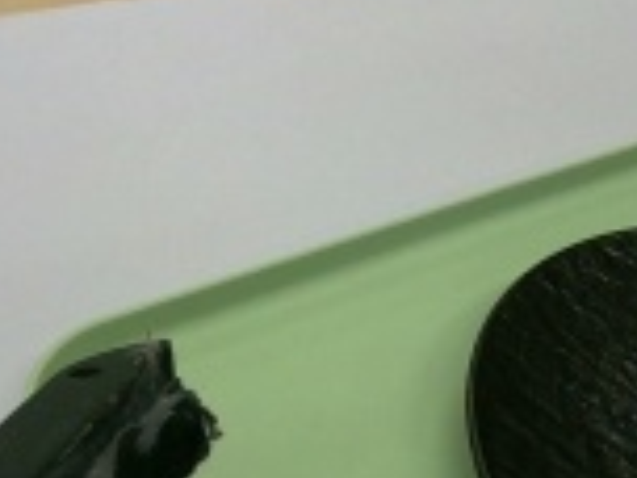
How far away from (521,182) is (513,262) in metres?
0.042

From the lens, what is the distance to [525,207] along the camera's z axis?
1.233 ft

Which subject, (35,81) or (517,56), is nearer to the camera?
(35,81)

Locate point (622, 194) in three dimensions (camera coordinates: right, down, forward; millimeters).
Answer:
(134, -20, 390)

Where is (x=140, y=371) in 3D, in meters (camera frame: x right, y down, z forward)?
(-0.017, 0.013, 0.093)

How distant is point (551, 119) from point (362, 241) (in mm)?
153

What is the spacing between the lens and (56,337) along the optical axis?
308mm

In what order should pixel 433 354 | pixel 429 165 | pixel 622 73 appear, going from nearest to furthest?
pixel 433 354 → pixel 429 165 → pixel 622 73

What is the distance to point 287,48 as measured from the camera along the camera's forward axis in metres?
0.474

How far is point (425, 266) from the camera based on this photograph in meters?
0.344

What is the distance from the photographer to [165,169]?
38.6 cm

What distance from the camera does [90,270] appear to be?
13.22 inches

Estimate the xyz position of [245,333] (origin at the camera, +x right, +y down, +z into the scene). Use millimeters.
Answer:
(-24, 32, 311)

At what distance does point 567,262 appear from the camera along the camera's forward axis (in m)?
0.319

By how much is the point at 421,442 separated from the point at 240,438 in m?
0.055

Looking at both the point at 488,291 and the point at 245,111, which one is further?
the point at 245,111

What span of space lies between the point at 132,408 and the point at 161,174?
0.301m

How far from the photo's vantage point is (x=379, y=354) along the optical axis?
12.08 inches

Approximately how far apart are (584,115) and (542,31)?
86 mm

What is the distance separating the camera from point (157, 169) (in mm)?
385

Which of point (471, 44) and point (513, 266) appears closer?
point (513, 266)

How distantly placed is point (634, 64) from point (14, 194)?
322 millimetres

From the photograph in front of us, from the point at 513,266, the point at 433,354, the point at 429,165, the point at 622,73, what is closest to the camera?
the point at 433,354
